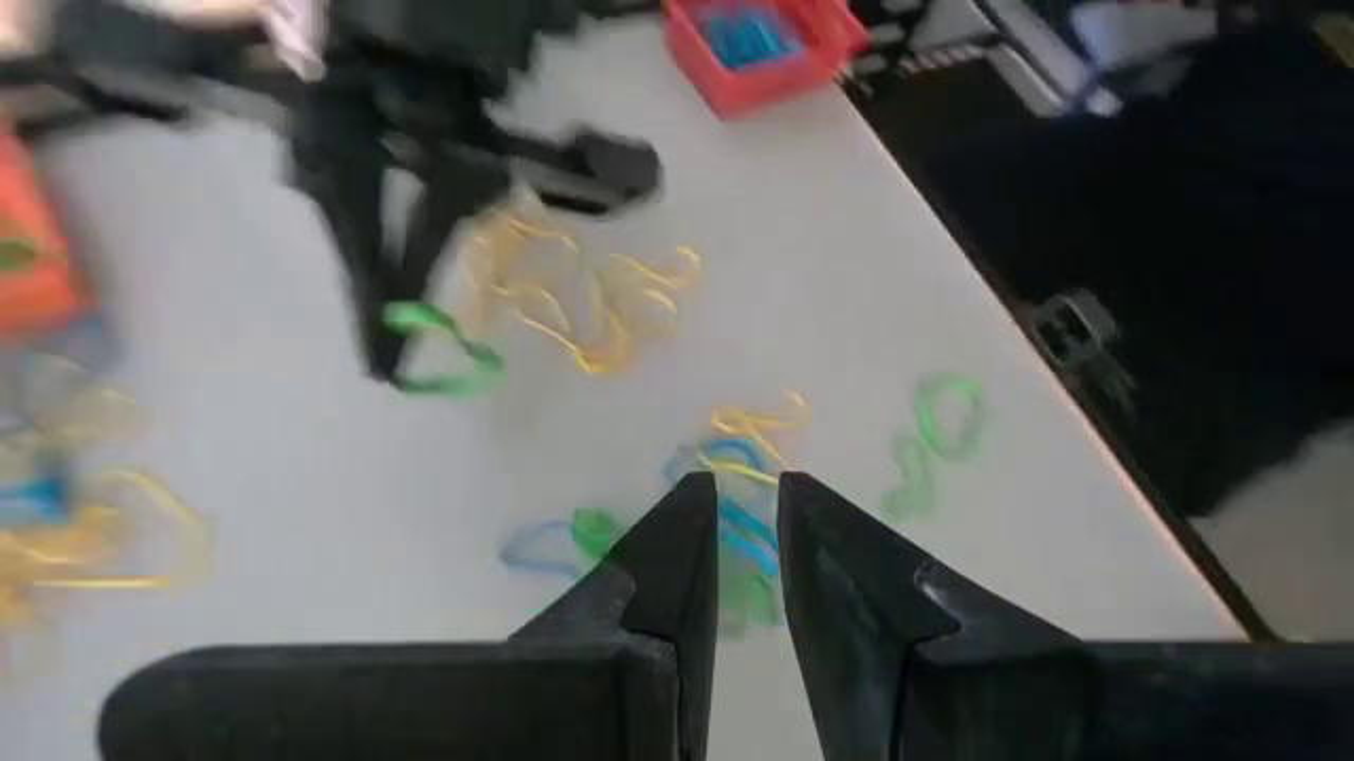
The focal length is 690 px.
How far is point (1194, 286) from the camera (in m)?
0.89
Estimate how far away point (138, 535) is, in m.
0.38
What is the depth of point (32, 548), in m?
0.36
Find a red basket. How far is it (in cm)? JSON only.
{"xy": [745, 87], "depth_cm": 56.3}
